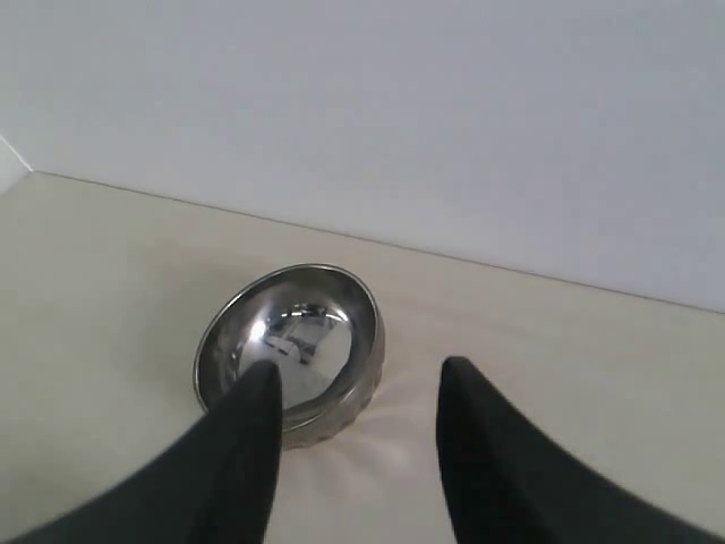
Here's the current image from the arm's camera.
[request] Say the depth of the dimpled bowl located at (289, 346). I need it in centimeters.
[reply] 41.2 cm
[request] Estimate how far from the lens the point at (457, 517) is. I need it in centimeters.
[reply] 10.3 cm
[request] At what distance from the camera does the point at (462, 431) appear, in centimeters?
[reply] 9.7 cm
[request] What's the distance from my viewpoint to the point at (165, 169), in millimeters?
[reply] 634 mm
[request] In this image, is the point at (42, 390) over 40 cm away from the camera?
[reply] yes
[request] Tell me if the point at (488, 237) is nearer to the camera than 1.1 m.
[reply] yes
